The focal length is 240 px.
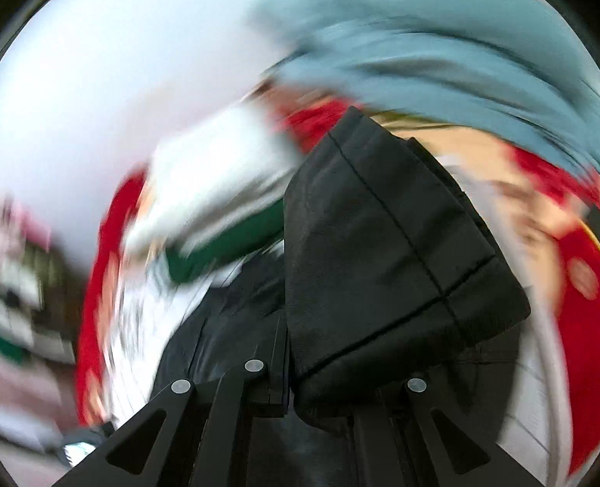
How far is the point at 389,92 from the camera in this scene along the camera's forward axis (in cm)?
54.2

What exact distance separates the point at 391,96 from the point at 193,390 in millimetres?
740

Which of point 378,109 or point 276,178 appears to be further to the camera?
point 378,109

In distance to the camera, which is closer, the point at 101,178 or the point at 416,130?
the point at 416,130

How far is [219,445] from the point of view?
1.50 inches

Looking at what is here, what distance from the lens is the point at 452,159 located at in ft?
1.41

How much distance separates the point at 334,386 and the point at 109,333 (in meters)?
0.64

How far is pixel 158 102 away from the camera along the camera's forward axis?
3.019ft

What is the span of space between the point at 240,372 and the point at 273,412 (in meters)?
0.02

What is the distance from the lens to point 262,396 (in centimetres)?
6.1

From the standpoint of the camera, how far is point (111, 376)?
0.35 metres

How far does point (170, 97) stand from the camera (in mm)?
926

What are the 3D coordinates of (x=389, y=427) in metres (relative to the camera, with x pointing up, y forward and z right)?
(-0.047, 0.044, 0.024)

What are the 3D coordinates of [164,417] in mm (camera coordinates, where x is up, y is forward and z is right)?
(-50, 46, -39)

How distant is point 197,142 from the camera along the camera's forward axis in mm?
464

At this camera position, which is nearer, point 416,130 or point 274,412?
point 274,412

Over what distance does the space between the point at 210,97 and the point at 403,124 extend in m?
1.00

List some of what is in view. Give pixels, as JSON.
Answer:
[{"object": "dark garment", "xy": [396, 246]}, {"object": "blue-grey cloth", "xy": [434, 61]}]
